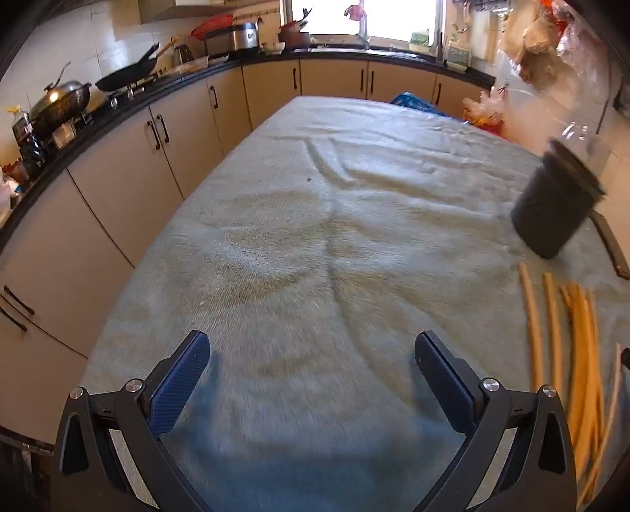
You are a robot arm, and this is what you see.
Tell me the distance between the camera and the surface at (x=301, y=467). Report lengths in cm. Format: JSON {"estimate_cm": 8.7}
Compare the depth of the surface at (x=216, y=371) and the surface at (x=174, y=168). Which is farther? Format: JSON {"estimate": "surface at (x=174, y=168)"}
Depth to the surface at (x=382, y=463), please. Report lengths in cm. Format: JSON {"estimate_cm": 8.6}
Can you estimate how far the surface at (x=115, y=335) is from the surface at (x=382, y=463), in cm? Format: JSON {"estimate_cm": 18.6}
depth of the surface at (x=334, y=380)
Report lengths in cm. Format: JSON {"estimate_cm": 11.6}
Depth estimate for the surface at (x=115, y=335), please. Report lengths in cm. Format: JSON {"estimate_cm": 12.3}
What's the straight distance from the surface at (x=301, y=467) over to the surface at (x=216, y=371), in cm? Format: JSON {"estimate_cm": 6.9}
